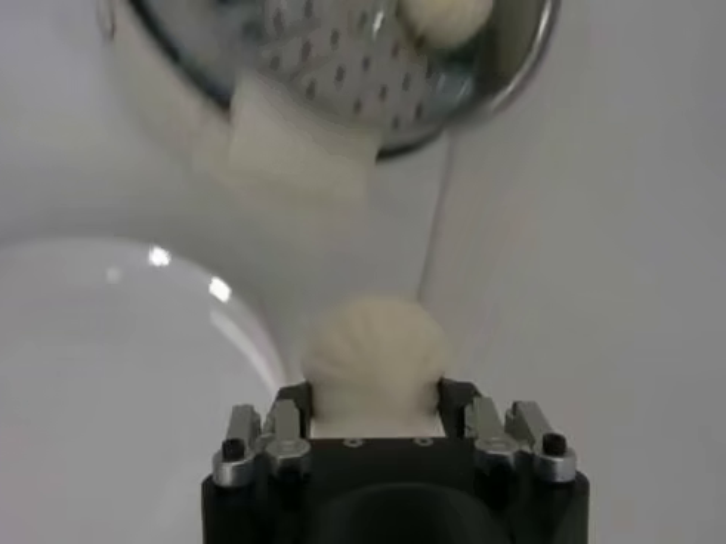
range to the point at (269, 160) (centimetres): 25.7
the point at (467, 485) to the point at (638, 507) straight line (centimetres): 25.7
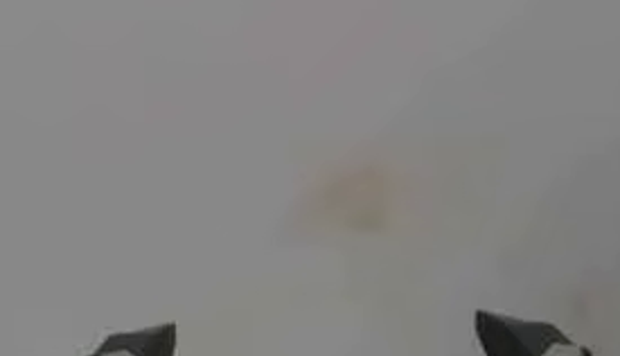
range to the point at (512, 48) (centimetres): 71.0
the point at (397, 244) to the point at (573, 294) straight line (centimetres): 16.9
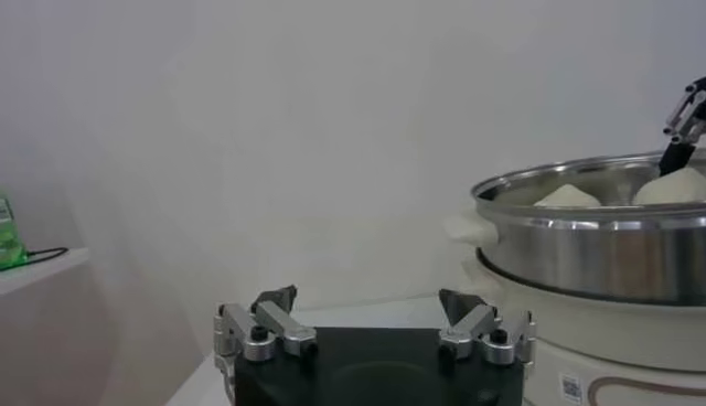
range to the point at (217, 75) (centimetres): 64.0
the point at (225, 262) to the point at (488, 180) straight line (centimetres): 51.7
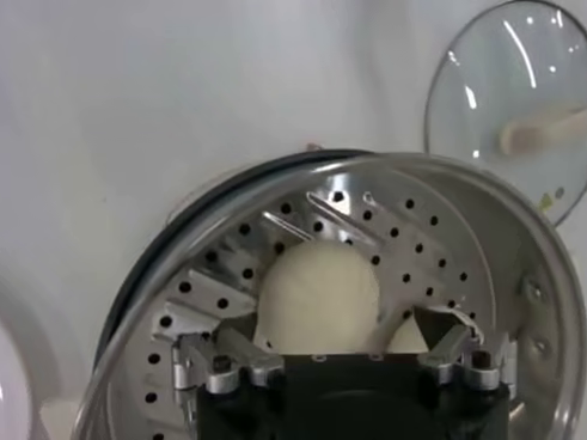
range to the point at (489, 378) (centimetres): 13.9
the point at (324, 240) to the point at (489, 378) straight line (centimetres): 13.0
